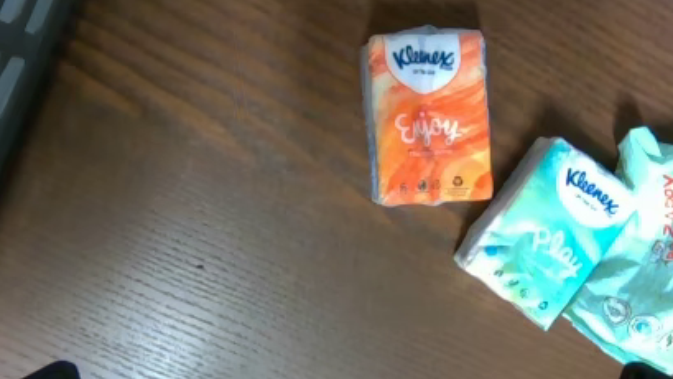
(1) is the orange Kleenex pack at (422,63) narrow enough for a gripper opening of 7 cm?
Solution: yes
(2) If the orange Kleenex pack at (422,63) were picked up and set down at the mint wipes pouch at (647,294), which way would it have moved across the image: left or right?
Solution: right
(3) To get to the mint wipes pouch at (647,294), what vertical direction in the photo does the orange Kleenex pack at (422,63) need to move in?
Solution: down
